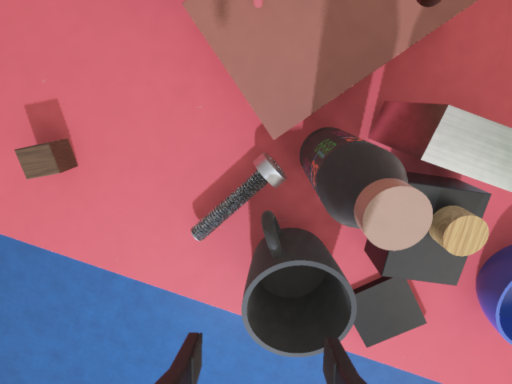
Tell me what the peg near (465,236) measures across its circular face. 3 cm.
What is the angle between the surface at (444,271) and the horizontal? 0°.
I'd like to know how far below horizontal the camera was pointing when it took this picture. 73°.
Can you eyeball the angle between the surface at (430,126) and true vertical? 0°.
